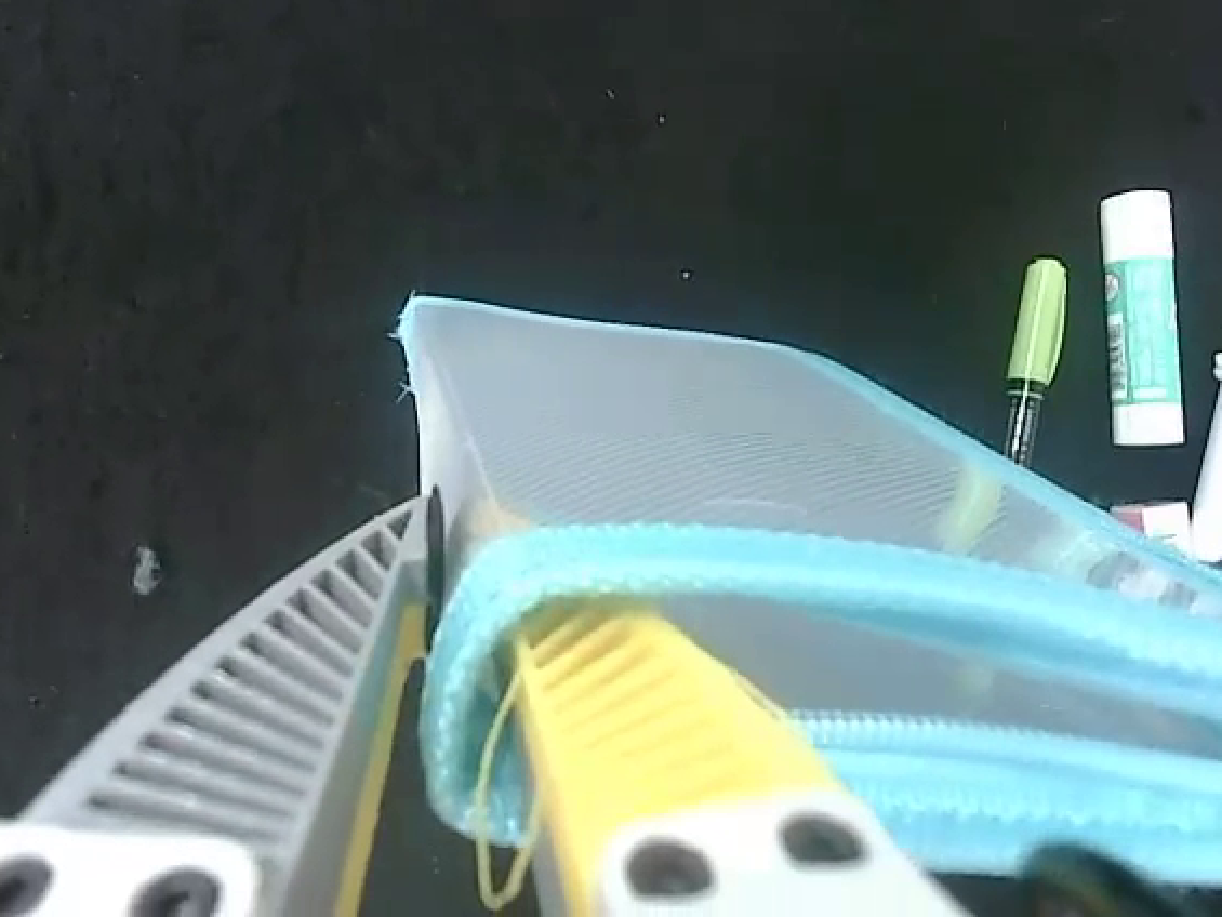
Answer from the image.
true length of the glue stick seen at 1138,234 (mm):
81
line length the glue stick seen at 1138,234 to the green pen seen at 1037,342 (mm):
49
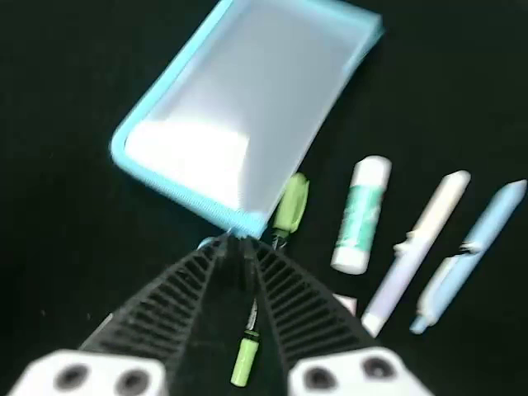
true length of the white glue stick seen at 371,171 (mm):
87
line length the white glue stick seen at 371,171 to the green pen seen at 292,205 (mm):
63
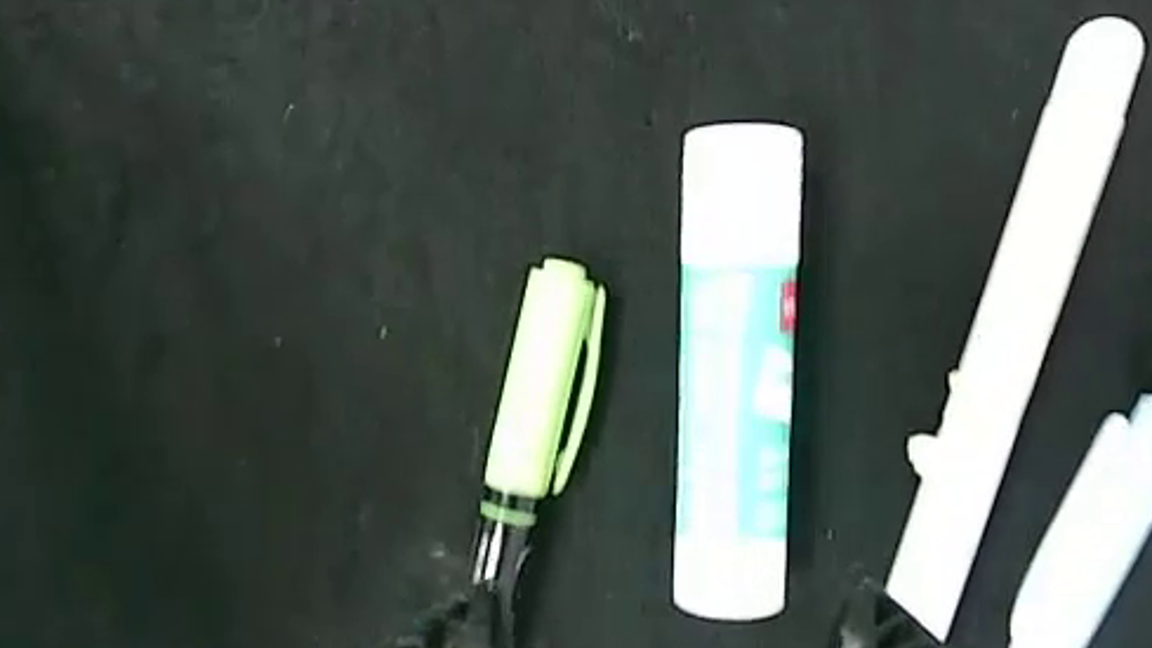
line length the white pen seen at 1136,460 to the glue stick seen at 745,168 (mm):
89
